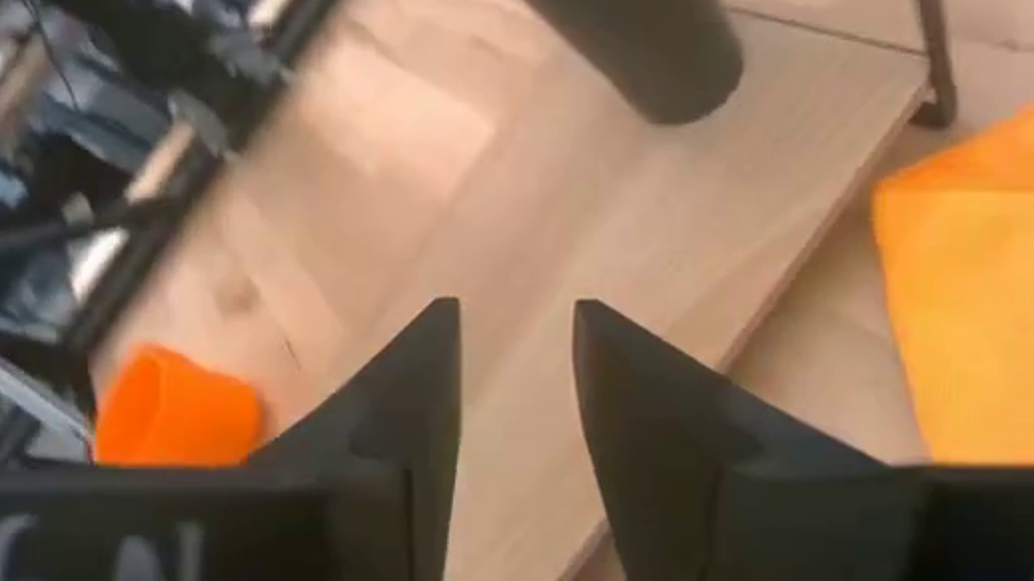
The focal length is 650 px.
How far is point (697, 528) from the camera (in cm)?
6.4
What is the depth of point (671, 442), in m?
0.070
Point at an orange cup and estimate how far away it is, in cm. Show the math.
Location: (180, 412)
Edge pixels: (103, 403), (262, 413)
Size in the image = √((262 - 103)² + (413 - 403)²) = 159 px
Physical size ≈ 11.4 cm
Depth = focal length · physical size / size in the image = 650 · 11.4 / 159 = 46.6 cm
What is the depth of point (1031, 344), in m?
0.229
